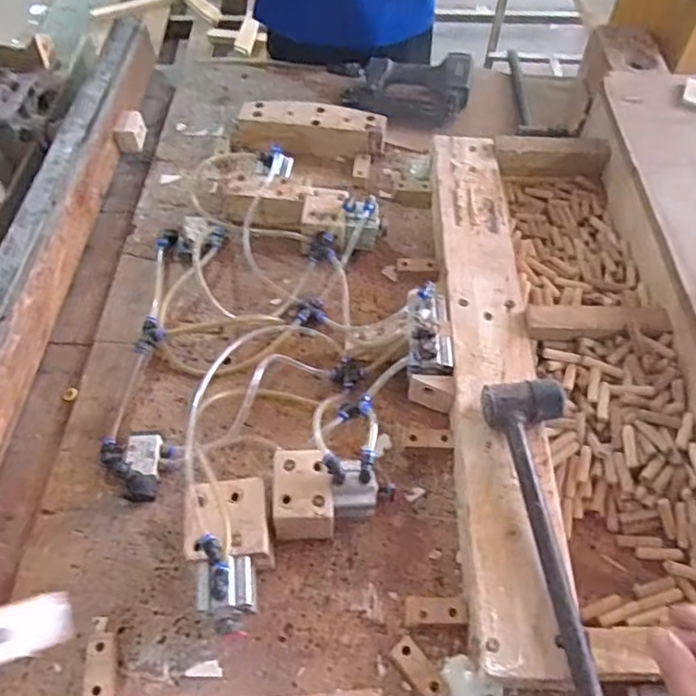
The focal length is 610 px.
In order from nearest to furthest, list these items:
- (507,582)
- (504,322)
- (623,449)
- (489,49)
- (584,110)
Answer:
(507,582) < (623,449) < (504,322) < (584,110) < (489,49)

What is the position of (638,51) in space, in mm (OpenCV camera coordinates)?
(526, -538, 1098)

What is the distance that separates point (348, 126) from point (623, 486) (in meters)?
0.69

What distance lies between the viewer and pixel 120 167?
100.6cm

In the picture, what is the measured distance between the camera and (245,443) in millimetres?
739

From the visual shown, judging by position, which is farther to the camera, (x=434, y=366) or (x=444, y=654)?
(x=434, y=366)

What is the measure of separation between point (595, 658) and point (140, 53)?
3.721 ft

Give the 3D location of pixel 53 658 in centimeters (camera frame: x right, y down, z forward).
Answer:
(-29.3, 30.8, 60.2)

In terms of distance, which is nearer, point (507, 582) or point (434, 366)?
point (507, 582)

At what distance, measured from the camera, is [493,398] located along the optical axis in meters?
0.67

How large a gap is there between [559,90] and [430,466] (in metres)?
0.85

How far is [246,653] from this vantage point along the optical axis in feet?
2.00

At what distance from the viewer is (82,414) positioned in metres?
0.76

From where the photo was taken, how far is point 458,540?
67.7cm

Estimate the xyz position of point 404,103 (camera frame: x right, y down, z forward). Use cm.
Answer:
(10.6, -45.6, 113.2)

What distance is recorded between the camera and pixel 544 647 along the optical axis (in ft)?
1.84

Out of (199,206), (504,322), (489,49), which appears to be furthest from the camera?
(489,49)

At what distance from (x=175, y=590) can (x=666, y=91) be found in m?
1.05

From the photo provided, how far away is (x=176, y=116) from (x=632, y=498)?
955 mm

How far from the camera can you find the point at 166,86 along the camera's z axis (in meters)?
1.15

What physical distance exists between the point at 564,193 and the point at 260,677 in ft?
2.75

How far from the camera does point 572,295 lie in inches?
32.54

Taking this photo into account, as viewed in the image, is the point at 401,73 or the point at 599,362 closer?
the point at 599,362
